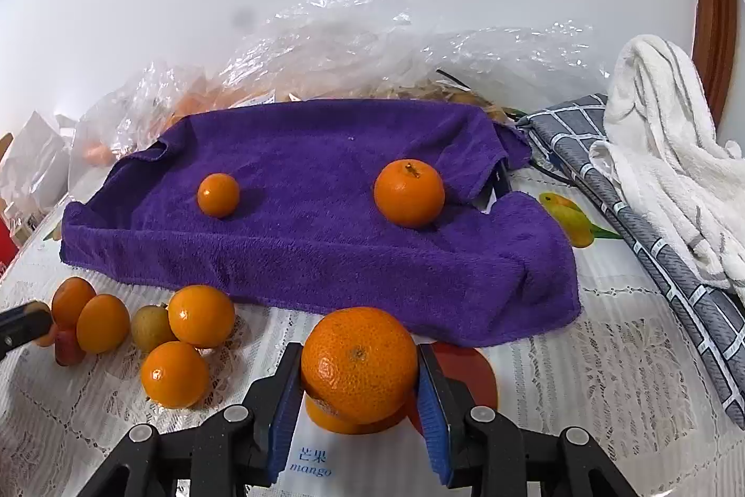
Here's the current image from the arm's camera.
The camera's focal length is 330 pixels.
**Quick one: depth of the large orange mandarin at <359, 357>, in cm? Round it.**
10cm from the camera.

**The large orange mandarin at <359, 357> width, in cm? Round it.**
Around 4cm across.

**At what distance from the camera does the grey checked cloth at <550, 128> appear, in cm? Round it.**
23cm, roughly.

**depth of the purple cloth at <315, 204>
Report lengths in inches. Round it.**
Roughly 9in.

